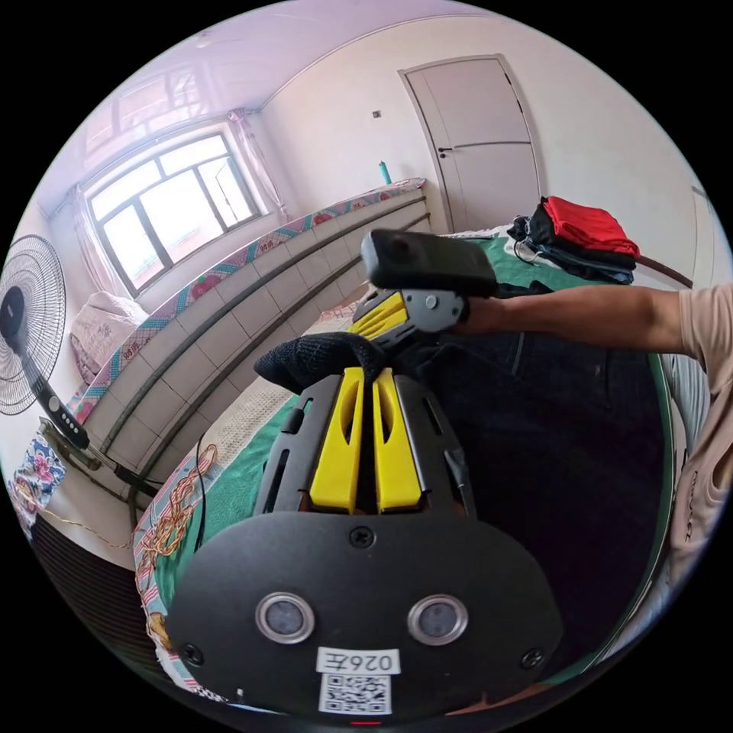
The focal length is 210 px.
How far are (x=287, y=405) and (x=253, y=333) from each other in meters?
0.730

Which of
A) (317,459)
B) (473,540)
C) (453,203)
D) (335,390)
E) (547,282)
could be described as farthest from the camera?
(453,203)

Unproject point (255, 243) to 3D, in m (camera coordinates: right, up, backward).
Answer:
(-0.571, 0.653, -0.876)

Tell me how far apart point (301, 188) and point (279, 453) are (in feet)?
12.883

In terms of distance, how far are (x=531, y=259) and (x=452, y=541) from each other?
0.853 metres

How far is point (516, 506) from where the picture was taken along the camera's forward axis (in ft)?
0.637

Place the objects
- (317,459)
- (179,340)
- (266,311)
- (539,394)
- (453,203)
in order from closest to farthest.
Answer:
1. (317,459)
2. (539,394)
3. (179,340)
4. (266,311)
5. (453,203)

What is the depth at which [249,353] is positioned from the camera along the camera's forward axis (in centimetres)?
104.2

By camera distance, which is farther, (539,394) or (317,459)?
(539,394)

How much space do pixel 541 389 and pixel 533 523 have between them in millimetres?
214

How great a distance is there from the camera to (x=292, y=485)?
0.064 meters

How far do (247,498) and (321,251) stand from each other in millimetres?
1331

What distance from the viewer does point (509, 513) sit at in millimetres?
193

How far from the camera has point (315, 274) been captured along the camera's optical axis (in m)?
1.231

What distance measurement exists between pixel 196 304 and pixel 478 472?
115.2 centimetres

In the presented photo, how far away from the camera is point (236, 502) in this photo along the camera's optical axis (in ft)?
1.083

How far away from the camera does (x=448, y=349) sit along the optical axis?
40.9 centimetres

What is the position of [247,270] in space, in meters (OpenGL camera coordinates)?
(-0.606, 0.512, -0.904)

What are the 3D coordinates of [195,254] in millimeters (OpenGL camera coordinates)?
(-2263, 1541, -1982)

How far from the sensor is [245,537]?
0.043 meters

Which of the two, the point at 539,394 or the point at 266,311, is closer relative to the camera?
the point at 539,394

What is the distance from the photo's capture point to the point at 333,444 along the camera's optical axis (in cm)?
7.9

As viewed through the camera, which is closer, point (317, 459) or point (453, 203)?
point (317, 459)
